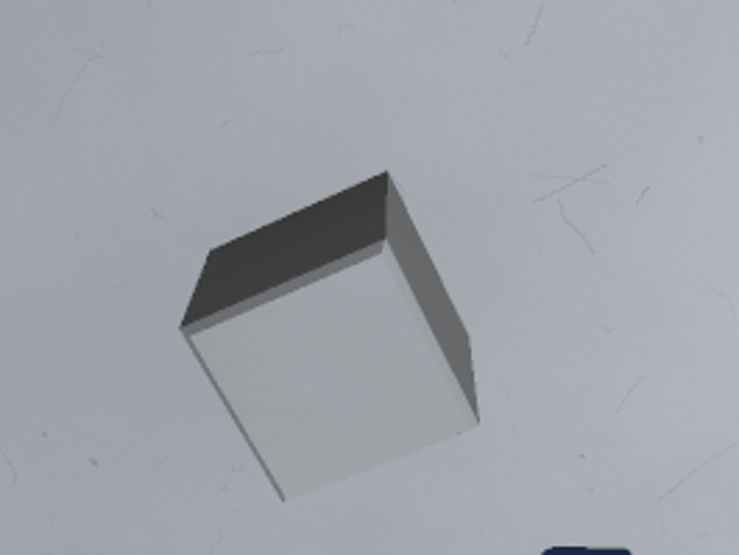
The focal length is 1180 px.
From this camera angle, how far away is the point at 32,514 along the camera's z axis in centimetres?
25.6

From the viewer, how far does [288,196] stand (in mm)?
226

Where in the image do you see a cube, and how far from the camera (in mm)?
(333, 338), 195 mm

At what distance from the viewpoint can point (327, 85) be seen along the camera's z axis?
217mm

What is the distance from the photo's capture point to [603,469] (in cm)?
24.8

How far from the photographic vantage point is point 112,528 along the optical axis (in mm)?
257

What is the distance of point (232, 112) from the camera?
0.220 m

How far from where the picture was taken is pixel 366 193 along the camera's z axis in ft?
0.705
